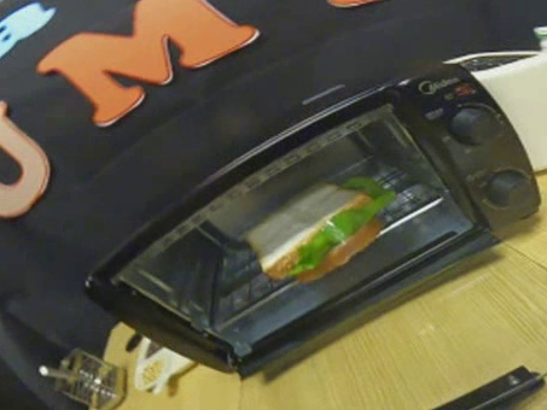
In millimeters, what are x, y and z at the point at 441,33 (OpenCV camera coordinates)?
(264, -378, 614)

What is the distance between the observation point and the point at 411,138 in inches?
11.22

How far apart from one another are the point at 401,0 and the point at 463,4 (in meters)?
0.117

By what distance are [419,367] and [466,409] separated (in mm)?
77

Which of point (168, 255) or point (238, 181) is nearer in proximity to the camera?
point (238, 181)

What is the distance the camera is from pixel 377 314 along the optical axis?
1.057 feet

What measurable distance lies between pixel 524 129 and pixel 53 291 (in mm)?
950

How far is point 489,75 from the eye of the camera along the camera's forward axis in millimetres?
327

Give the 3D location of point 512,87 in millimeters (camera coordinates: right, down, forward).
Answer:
(216, -148, 324)

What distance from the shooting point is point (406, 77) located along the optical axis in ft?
0.856

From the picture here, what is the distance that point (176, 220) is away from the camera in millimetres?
288

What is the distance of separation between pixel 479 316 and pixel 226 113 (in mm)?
560

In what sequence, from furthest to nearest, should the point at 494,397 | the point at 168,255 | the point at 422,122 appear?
the point at 168,255 → the point at 422,122 → the point at 494,397

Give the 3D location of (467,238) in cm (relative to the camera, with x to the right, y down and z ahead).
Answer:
(15.7, 2.7, 29.4)

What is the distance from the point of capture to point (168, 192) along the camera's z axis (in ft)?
2.402

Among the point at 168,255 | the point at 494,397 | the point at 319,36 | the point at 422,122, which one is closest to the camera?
the point at 494,397

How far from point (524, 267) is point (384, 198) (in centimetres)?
13.6

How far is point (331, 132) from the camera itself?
0.930 ft

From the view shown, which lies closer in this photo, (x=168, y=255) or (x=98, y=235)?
(x=168, y=255)

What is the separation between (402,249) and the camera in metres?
0.322

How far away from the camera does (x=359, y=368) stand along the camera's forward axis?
11.06 inches

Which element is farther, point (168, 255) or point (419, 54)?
point (419, 54)

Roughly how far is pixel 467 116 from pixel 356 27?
1.505ft
